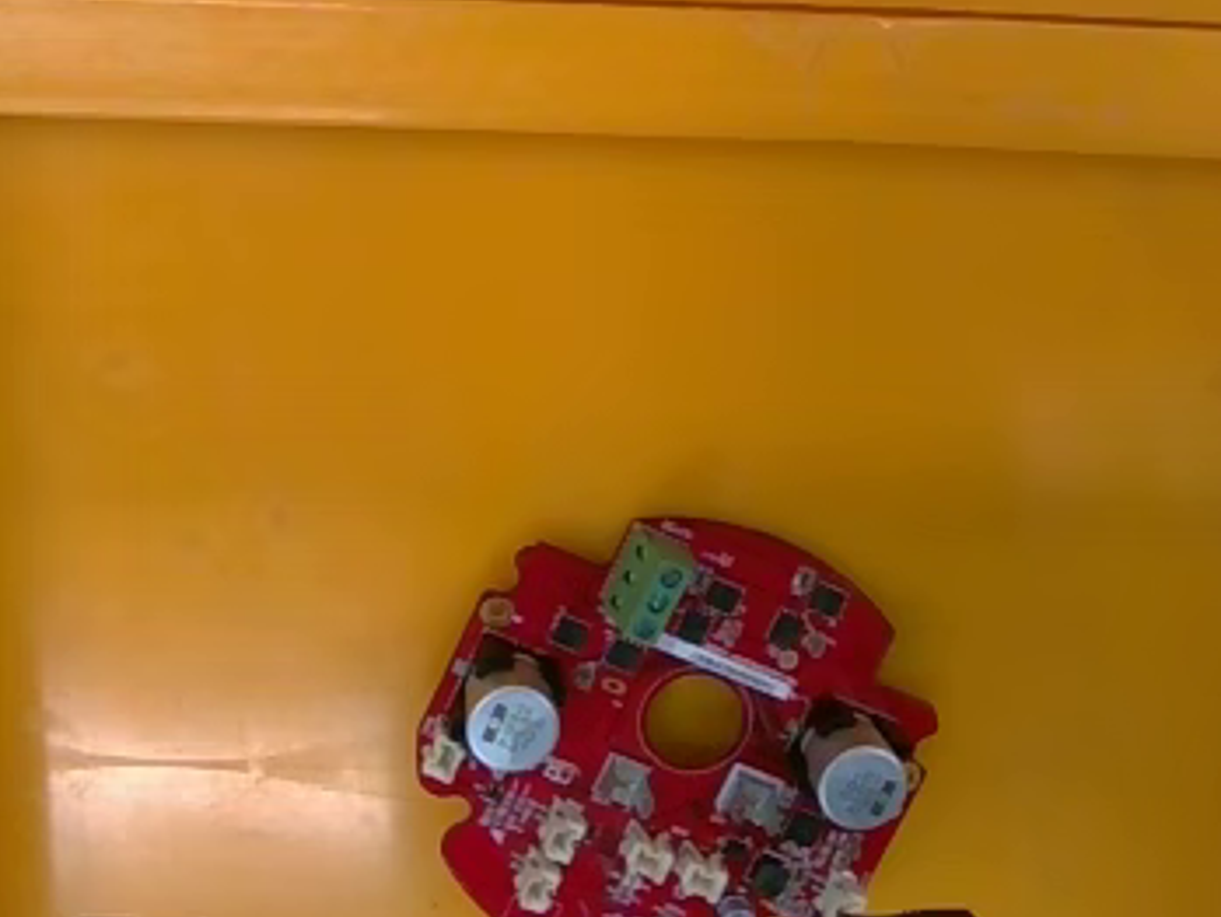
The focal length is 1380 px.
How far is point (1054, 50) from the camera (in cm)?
15.7
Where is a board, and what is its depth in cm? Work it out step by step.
Position in the image: (676, 747)
Opposite edges: (457, 644), (879, 855)
Apparent span = √((879 − 457)² + (855 − 644)²) = 472 px
True span ≈ 9.0 cm
Depth = focal length × true span ÷ apparent span = 1380 × 9.0 ÷ 472 = 26.3 cm
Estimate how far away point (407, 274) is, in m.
0.232
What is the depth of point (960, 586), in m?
0.253
